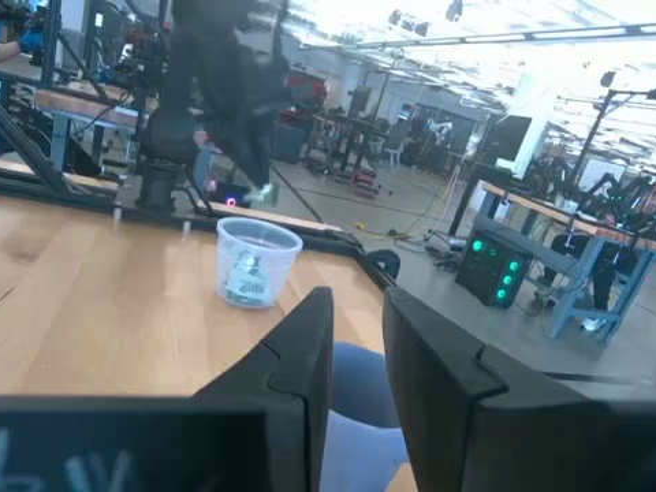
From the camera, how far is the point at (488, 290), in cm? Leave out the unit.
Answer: 341.5
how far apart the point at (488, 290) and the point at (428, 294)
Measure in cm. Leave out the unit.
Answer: 51.5
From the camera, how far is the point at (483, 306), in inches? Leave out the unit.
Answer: 131.5
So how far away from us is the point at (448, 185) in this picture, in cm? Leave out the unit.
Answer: 488.7
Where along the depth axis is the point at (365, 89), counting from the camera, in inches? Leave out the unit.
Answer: 197.2
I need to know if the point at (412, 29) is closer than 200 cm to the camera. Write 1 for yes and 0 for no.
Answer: 0
